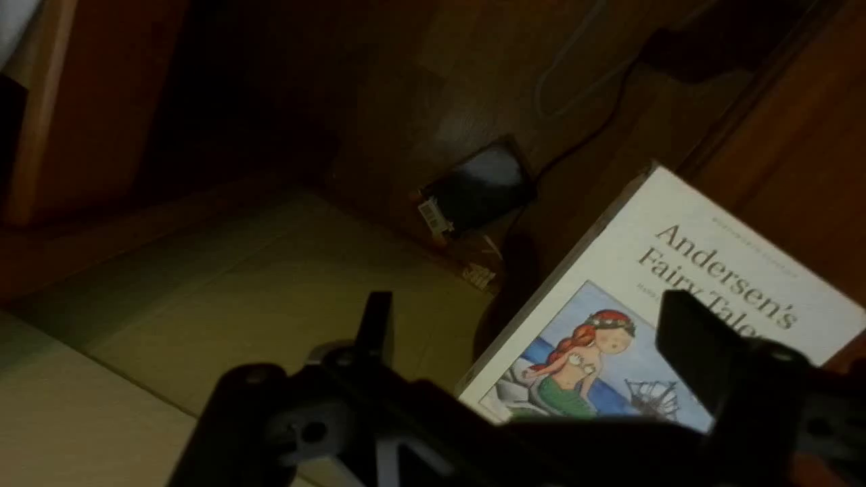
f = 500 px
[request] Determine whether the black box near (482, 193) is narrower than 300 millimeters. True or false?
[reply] true
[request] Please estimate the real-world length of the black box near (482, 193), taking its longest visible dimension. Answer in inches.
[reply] 8
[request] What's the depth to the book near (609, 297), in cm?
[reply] 28
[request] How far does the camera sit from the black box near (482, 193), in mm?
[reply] 821
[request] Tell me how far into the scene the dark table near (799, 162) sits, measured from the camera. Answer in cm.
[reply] 26
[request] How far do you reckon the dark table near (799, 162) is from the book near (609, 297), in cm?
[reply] 12
